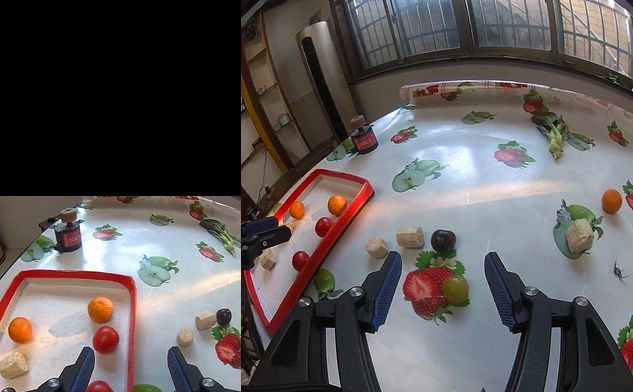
lens-to-black-and-red jar @ <68, 237> distance: 32.2 centimeters.
measured depth of the beige block @ <13, 368>: 15.4 centimeters.
the red-rimmed white tray @ <130, 319> distance from viewpoint: 21.6 centimeters.
